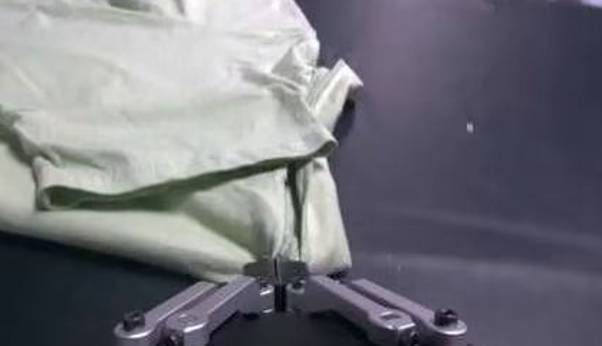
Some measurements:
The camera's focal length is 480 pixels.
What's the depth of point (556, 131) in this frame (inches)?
14.8 in
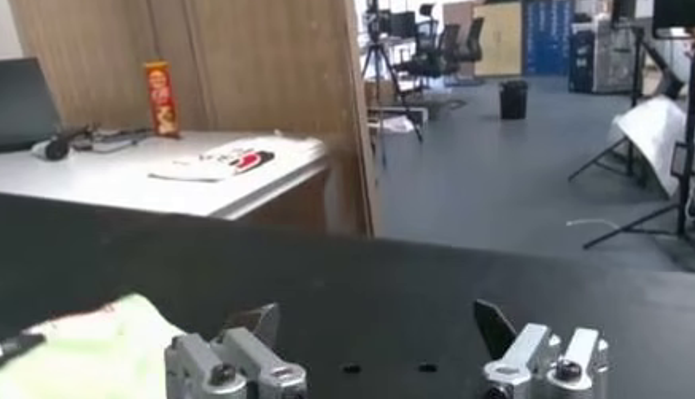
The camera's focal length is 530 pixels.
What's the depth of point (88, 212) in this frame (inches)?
35.3 in
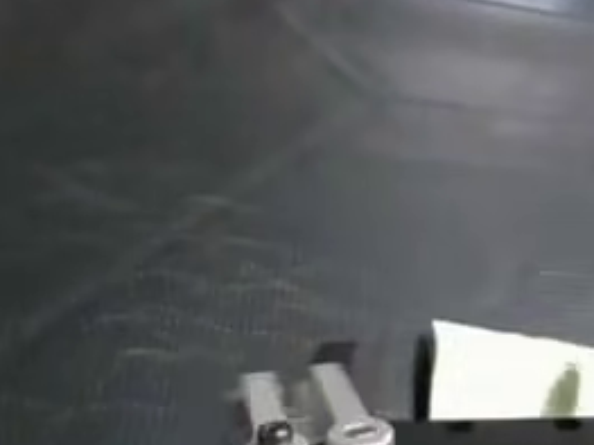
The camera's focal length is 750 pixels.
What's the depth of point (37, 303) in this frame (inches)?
9.2 in
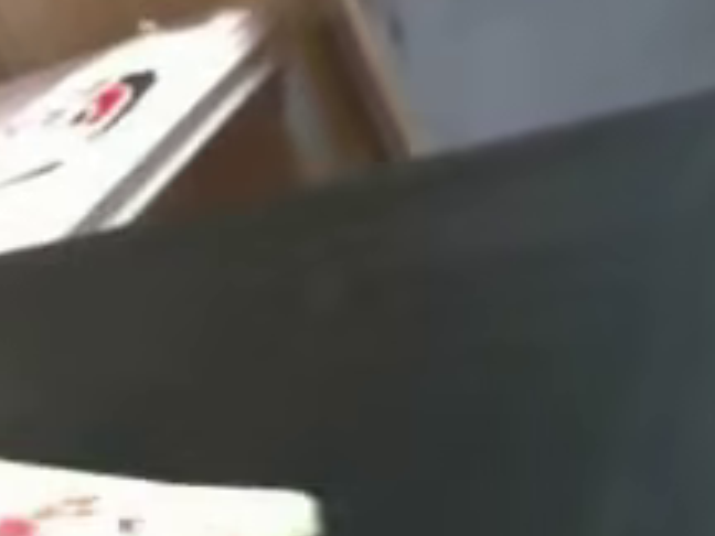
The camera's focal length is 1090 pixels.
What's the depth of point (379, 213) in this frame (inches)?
23.2 in
